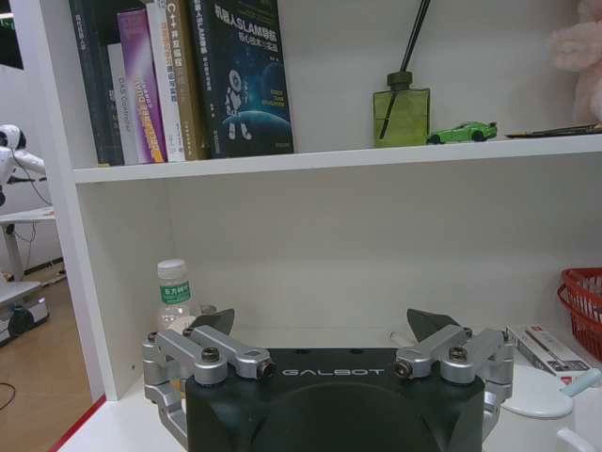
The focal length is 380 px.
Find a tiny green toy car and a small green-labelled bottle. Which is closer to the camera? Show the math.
Tiny green toy car: at (475, 131), depth ~ 44.4 cm
Small green-labelled bottle: at (402, 107), depth ~ 61.7 cm
Comparison: 44.4 < 61.7
Closer: tiny green toy car
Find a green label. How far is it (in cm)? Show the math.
Position in the image: (172, 294)
Edges: (160, 296), (189, 291)
Span in pixels = sqrt((189 - 160)**2 + (296 - 291)**2) = 29 px
Physical span ~ 4.0 cm
Depth = focal length * physical span / span in pixels = 380 * 4.0 / 29 = 52.4 cm
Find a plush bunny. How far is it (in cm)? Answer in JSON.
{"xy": [576, 44], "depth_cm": 50.7}
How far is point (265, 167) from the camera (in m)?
0.450
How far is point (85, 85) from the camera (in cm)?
51.4
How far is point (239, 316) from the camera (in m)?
0.774
